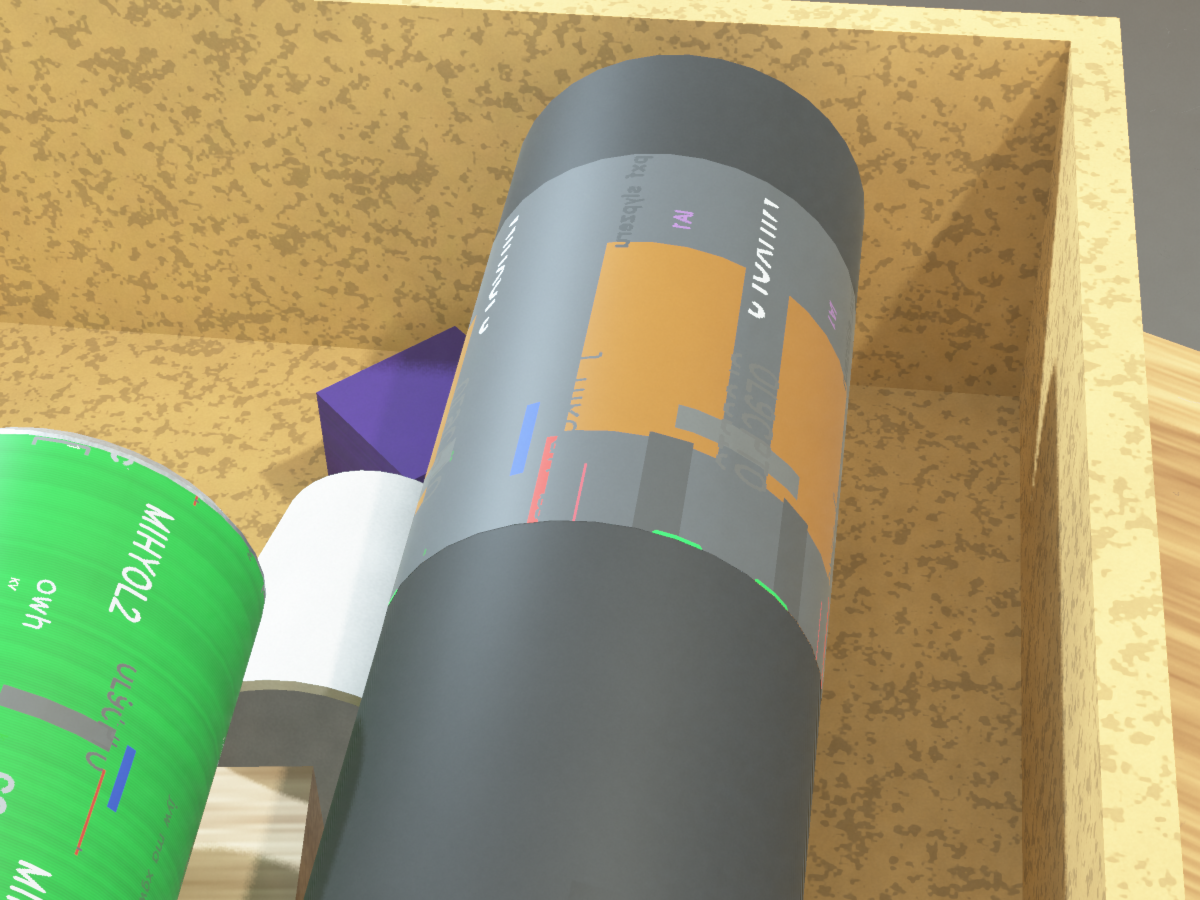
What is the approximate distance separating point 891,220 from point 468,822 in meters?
0.278

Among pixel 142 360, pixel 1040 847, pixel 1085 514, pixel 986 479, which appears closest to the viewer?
pixel 1085 514

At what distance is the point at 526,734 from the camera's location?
355mm

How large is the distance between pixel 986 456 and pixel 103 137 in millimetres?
261

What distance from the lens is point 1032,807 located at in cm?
47.2

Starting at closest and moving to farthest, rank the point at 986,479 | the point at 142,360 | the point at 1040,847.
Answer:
the point at 1040,847 < the point at 986,479 < the point at 142,360

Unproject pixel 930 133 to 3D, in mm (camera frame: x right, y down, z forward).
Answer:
(86, -82, 553)

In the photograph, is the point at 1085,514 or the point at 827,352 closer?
the point at 1085,514

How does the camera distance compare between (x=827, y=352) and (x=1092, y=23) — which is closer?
(x=827, y=352)

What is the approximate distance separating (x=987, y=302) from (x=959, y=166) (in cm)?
4.6

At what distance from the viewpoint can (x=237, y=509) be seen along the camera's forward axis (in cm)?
58.0

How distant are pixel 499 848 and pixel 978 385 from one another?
307mm

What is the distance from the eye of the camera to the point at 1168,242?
6.967 feet

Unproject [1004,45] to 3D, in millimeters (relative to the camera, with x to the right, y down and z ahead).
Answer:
(102, -102, 533)

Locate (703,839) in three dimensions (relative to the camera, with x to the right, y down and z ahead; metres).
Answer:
(0.017, 0.064, 0.350)

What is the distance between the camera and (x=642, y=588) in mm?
380

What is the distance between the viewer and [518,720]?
1.174 feet

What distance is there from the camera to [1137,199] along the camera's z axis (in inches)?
85.80

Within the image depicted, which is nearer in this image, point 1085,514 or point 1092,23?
point 1085,514

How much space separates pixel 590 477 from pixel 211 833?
0.362ft

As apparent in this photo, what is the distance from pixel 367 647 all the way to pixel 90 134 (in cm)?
21.4

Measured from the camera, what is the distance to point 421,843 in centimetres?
34.4

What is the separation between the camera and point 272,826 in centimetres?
43.2
